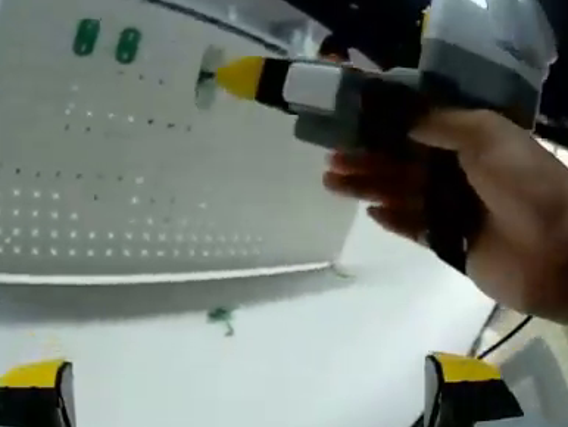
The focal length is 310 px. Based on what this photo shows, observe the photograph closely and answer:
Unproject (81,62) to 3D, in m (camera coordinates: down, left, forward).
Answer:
(-0.168, 0.215, 0.260)

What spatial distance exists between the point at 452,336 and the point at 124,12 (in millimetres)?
766

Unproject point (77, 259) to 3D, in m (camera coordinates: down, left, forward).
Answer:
(0.061, 0.268, 0.342)

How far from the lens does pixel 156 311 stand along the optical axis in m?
0.370

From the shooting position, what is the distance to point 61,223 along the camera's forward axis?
31.1cm

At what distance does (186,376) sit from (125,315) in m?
0.116

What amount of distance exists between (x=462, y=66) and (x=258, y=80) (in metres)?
0.106

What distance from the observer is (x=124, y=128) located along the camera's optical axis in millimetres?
325

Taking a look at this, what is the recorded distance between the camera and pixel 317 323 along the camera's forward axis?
473 millimetres

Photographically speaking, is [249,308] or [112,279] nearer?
[112,279]

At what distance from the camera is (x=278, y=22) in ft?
9.959

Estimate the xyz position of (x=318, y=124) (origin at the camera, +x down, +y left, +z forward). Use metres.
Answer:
(-0.045, -0.018, 0.154)

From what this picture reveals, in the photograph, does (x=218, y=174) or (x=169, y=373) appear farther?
(x=218, y=174)

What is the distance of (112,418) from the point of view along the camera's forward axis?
0.199 m

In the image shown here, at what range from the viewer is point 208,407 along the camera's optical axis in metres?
0.257

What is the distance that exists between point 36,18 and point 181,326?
40.8cm

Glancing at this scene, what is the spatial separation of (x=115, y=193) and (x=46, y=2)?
0.253 meters

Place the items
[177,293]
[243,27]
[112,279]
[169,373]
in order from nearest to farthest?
[169,373], [112,279], [177,293], [243,27]

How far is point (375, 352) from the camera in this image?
43.5cm

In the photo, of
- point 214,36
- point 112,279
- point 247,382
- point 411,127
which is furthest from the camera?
point 112,279

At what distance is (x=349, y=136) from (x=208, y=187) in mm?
321

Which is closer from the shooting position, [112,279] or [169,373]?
[169,373]

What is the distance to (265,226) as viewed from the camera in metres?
0.538
